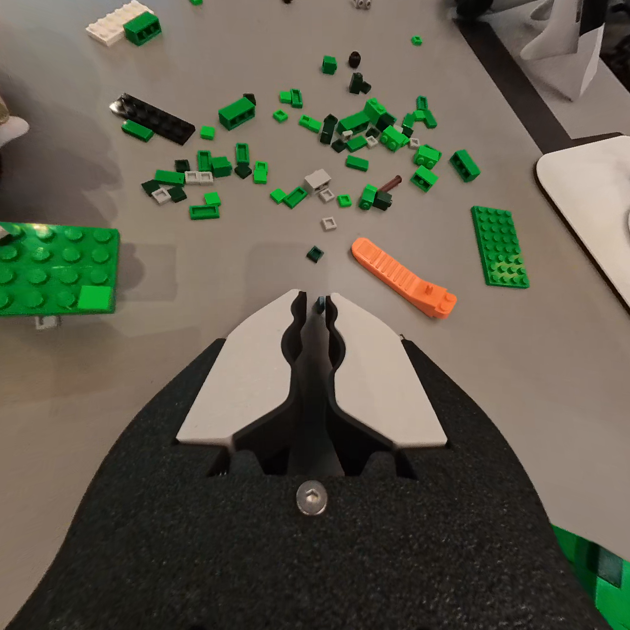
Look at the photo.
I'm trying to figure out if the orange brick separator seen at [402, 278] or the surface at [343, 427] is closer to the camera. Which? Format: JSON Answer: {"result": "surface at [343, 427]"}
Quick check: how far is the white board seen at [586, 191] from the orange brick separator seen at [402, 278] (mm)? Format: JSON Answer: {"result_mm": 210}
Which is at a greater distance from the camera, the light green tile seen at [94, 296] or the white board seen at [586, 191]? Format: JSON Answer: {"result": "white board"}
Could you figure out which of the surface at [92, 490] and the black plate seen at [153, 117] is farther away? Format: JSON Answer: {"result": "black plate seen at [153, 117]"}
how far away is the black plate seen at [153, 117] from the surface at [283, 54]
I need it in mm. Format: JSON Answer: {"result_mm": 126}
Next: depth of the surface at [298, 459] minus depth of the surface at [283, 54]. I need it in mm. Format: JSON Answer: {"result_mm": -86}
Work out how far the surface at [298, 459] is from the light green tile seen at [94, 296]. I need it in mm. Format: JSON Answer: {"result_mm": 111}
